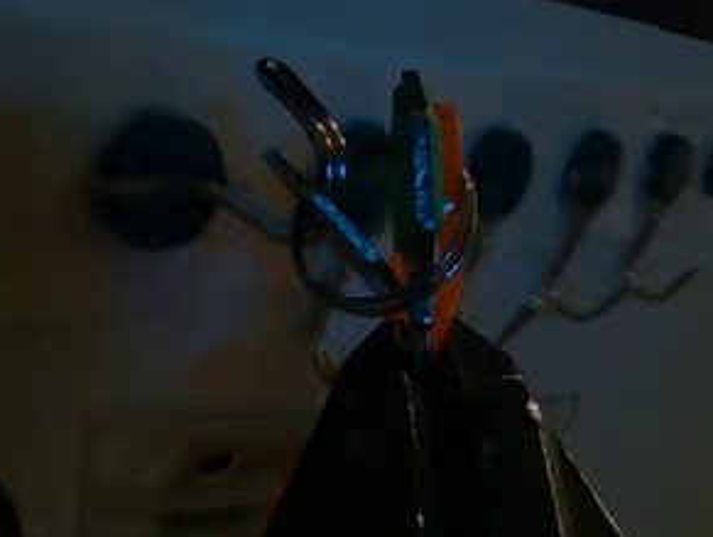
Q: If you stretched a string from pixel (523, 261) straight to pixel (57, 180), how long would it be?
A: 4.7 in
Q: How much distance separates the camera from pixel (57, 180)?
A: 4.6 in
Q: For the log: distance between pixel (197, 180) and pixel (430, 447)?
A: 2.3 in
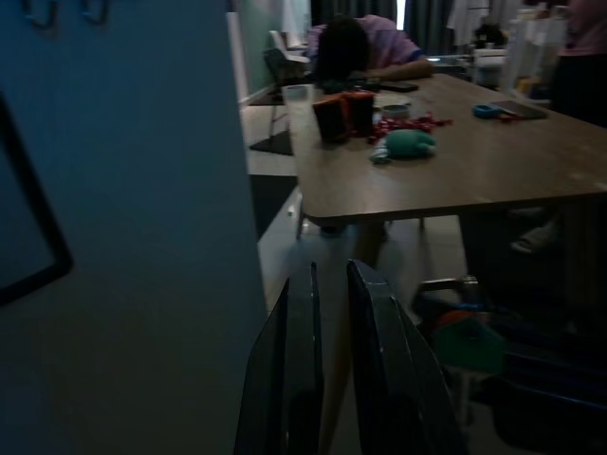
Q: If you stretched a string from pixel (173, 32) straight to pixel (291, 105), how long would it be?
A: 37.0 in
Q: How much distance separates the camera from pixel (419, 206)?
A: 22.0 in
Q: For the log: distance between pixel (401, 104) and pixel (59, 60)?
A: 39.7 in
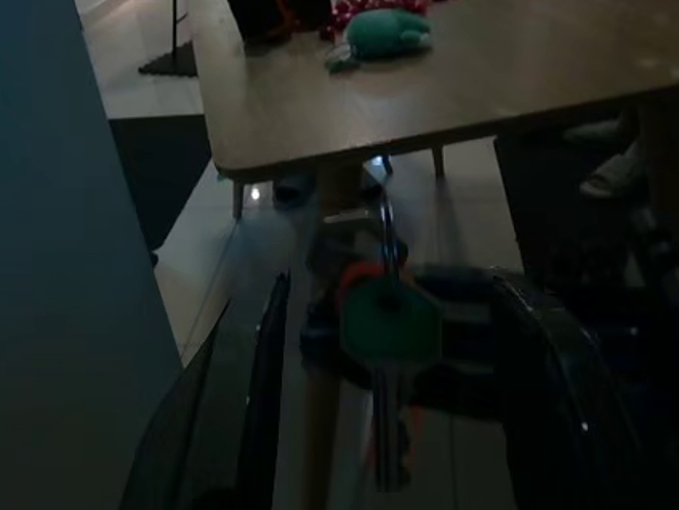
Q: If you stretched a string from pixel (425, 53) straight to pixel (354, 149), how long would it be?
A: 9.4 in
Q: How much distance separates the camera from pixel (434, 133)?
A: 22.4 in
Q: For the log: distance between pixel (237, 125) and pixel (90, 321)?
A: 9.7 in
